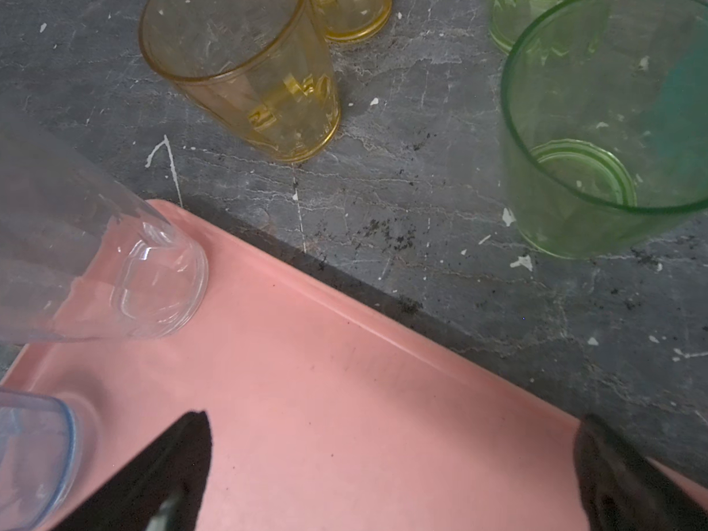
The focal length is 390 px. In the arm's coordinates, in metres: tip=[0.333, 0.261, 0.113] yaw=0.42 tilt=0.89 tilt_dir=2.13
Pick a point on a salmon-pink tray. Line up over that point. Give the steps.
Salmon-pink tray: at (378, 447)
Going straight down, the gripper lands at: (423, 410)
Offset right in the image ≈ -0.021 m
Offset up in the image ≈ -0.016 m
Image right, in the arm's axes = (cos(yaw), sin(yaw)) = (cos(0.42), sin(0.42)) = (0.913, 0.408)
Image up, in the arm's axes = (-sin(yaw), cos(yaw)) = (-0.408, 0.913)
Move = offset right × image right + offset up × image up = -0.021 × (0.913, 0.408) + (-0.016) × (-0.408, 0.913) = (-0.013, -0.023) m
Target = tip + move = (0.333, 0.261) + (-0.013, -0.023) = (0.320, 0.238) m
Length of the move = √((-0.013)² + (-0.023)²) = 0.026 m
Lined up before moving (within 0.02 m)? 0.026 ≥ 0.02, so no
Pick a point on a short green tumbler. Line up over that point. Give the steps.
Short green tumbler: at (647, 133)
Going straight down, the gripper lands at: (423, 410)
Offset right in the image ≈ 0.112 m
Offset up in the image ≈ 0.110 m
Image right, in the arm's axes = (cos(yaw), sin(yaw)) = (cos(0.42), sin(0.42)) = (0.913, 0.408)
Image up, in the arm's axes = (-sin(yaw), cos(yaw)) = (-0.408, 0.913)
Move = offset right × image right + offset up × image up = 0.112 × (0.913, 0.408) + 0.110 × (-0.408, 0.913) = (0.057, 0.146) m
Target = tip + move = (0.333, 0.261) + (0.057, 0.146) = (0.390, 0.407) m
Length of the move = √(0.057² + 0.146²) = 0.157 m
Lined up before moving (within 0.02 m)? 0.157 ≥ 0.02, so no
